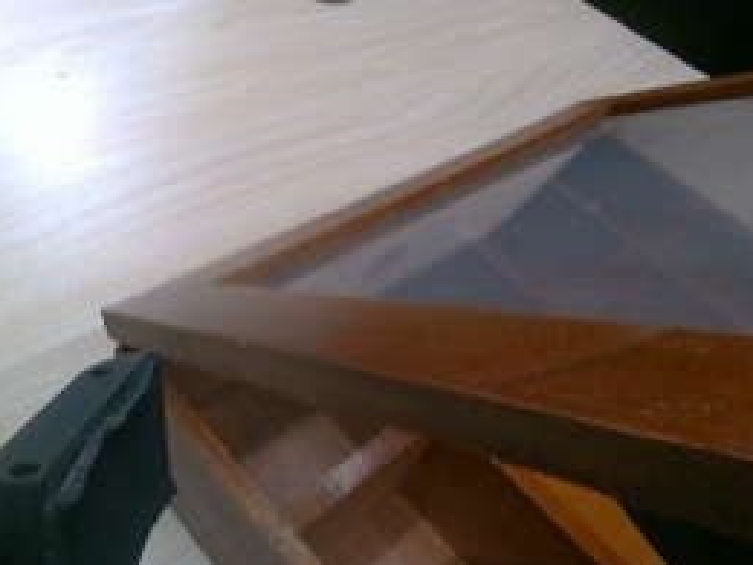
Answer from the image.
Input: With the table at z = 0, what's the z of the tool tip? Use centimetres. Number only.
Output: 10.4
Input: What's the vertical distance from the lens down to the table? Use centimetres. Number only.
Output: 19.2
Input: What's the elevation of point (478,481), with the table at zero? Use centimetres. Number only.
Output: 4.3
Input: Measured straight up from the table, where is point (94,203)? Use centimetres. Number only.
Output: 0.0
